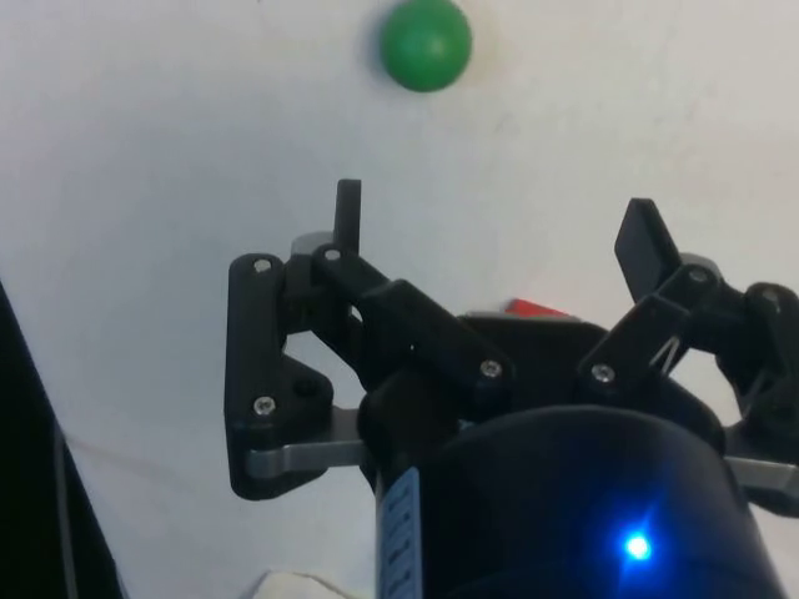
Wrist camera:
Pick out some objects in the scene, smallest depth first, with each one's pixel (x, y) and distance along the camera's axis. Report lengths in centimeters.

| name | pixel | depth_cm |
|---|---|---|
| green ball | [426, 45] | 34.2 |
| red object | [518, 307] | 47.8 |

